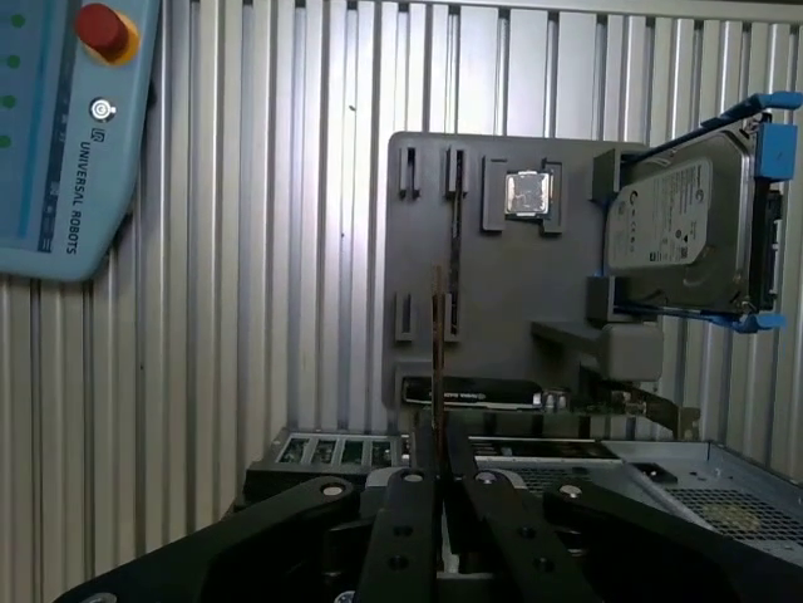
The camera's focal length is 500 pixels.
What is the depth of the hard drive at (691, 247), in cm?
28.3
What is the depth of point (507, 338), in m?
0.389
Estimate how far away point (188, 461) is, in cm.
39.3
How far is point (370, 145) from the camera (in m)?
0.384
